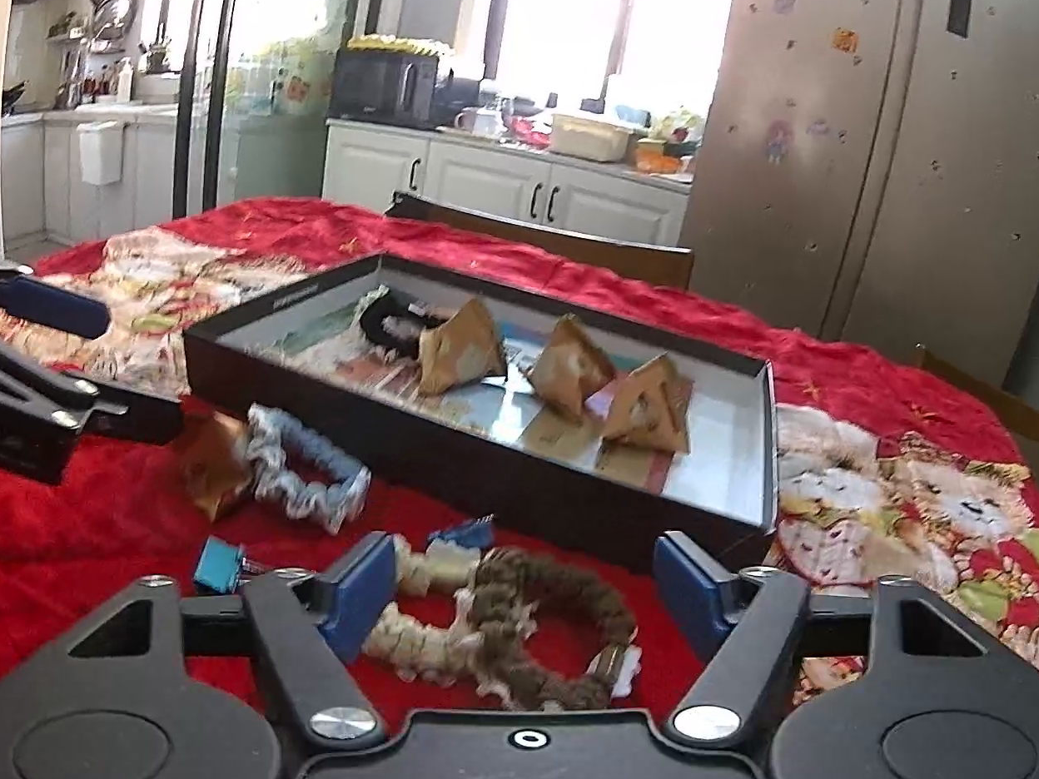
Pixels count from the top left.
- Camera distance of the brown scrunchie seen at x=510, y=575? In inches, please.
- 8.3in
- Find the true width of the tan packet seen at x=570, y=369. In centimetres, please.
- 4.1cm
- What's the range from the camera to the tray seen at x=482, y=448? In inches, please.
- 10.3in
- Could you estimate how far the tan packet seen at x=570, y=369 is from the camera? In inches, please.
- 14.1in
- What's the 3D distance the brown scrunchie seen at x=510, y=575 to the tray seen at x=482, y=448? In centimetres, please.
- 6.7cm
